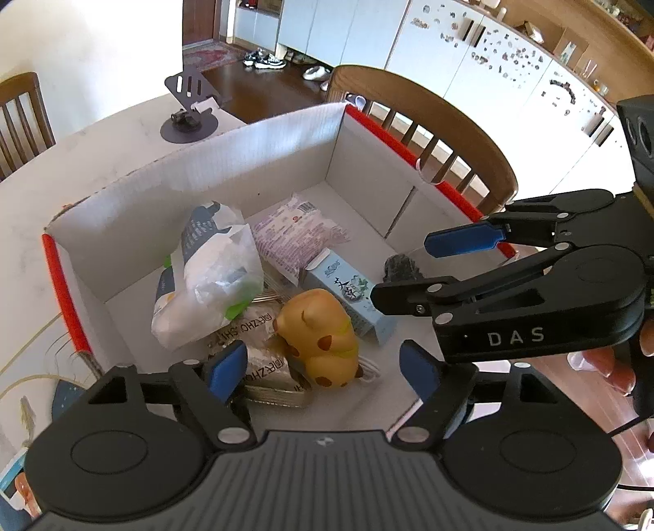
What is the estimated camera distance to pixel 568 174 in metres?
1.186

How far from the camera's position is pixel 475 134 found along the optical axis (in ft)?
1.590

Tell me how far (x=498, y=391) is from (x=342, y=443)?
57 mm

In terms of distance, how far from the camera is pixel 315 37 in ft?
5.548

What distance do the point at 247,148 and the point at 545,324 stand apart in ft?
0.763

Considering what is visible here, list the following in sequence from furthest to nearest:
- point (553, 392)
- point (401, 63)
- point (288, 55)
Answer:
point (288, 55) > point (401, 63) > point (553, 392)

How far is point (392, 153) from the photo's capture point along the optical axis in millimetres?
251

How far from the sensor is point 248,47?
2.115 metres

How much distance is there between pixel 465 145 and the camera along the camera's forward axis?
1.656 ft

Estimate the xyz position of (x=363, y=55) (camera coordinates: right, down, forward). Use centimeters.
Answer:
(24.5, -139.1, 158.1)

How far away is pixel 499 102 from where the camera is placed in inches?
48.72

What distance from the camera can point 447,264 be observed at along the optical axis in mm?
269

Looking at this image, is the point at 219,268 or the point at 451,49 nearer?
the point at 219,268

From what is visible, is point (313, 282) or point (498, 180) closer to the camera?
point (313, 282)

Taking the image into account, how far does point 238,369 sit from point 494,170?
548 mm

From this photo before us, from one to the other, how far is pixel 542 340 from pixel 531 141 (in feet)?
5.629

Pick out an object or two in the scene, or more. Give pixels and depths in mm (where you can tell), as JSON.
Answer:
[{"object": "printed grain packet", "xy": [260, 356], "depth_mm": 197}, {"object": "black phone stand", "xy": [189, 119]}, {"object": "pale table", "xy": [81, 162], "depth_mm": 294}, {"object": "light-blue carton", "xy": [347, 294]}, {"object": "yellow spotted toy", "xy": [323, 326], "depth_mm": 194}, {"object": "purple packet", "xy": [292, 237], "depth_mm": 244}]

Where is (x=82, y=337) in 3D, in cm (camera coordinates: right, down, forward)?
(-12.5, 3.3, 11.8)
